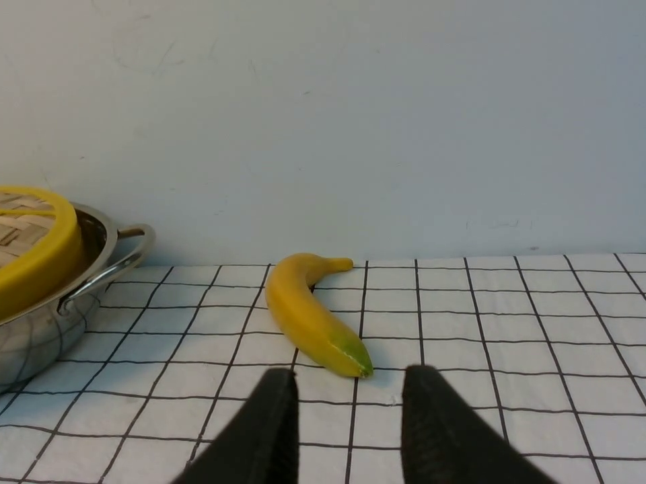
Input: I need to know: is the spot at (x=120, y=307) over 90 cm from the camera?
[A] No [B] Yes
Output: A
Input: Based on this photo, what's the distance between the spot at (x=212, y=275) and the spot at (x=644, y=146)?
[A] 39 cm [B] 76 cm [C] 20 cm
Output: A
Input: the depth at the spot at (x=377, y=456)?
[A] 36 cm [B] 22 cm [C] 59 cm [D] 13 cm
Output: A
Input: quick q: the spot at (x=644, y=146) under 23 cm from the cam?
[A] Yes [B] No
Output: B
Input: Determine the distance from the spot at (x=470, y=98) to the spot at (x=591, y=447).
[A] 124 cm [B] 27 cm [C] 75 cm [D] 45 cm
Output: B
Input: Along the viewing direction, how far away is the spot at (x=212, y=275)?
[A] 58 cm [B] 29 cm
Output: A
